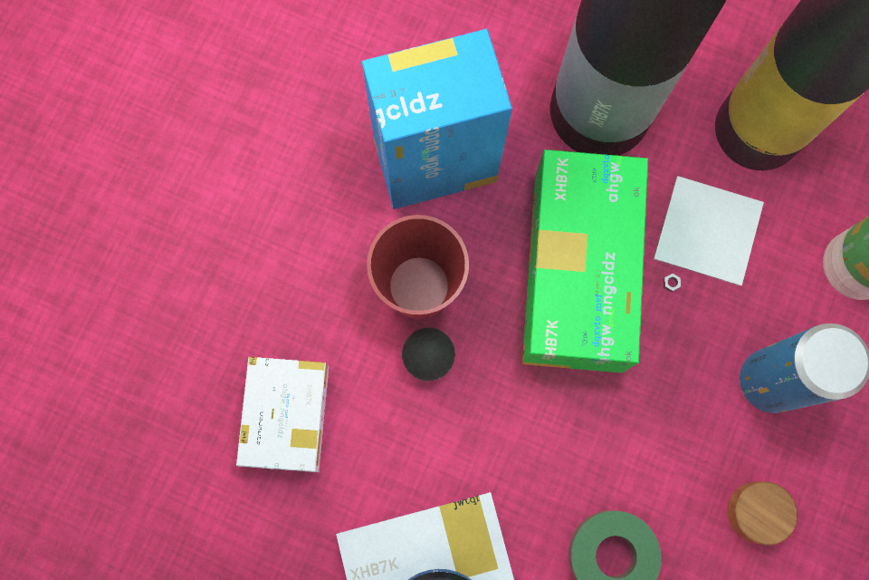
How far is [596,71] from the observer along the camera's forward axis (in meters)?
0.706

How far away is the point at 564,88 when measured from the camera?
2.573 ft

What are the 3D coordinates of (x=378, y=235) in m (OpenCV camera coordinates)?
(-0.042, -0.041, 0.752)

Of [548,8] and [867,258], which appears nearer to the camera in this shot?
[867,258]

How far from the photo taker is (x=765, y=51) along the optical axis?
0.737m

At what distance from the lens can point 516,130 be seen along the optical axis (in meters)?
0.859

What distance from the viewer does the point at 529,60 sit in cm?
87.2

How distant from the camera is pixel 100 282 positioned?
831mm

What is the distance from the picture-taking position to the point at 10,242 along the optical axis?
2.748ft

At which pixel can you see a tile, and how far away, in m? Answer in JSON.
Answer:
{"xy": [709, 230], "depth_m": 0.839}

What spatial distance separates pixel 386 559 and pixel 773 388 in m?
0.323

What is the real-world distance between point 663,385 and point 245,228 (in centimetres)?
37.1

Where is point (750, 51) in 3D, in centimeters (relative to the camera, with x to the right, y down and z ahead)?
(27.8, -20.9, 87.4)

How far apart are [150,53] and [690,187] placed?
481 mm

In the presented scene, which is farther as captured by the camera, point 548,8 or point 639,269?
point 548,8

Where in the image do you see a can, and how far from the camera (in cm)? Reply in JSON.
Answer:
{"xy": [806, 370], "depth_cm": 68.5}

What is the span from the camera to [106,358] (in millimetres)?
819

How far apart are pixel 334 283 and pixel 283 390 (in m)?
0.102

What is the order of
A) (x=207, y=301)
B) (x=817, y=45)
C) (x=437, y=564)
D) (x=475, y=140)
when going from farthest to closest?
(x=207, y=301)
(x=437, y=564)
(x=475, y=140)
(x=817, y=45)
